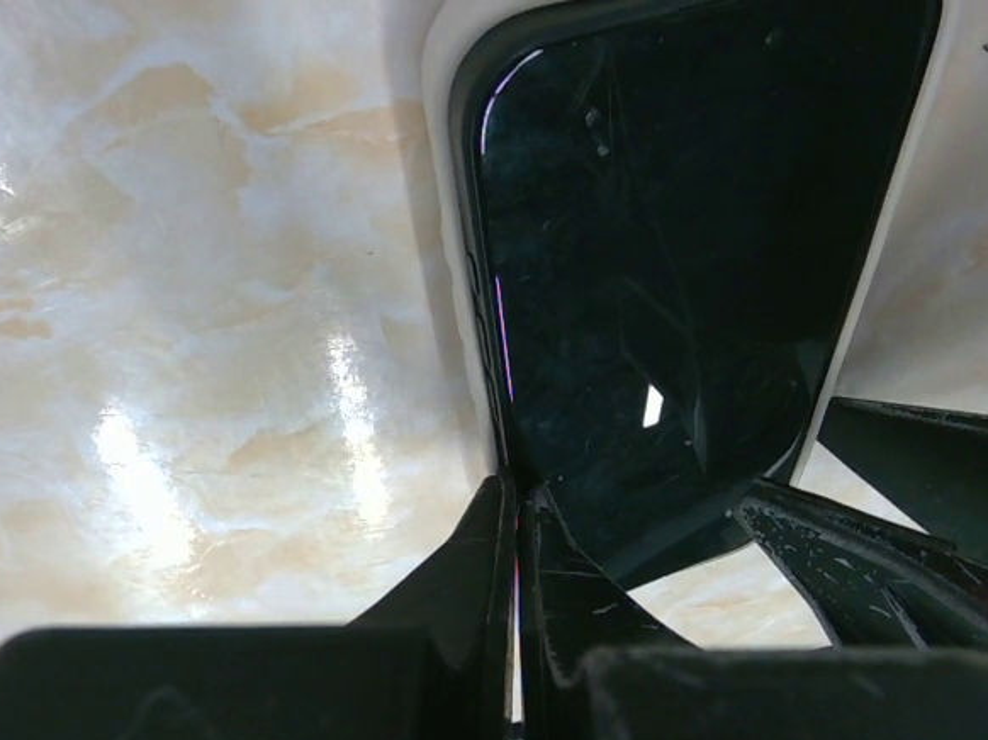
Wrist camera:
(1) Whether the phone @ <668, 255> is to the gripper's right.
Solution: yes
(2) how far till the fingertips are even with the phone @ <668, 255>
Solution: ~1.6 cm
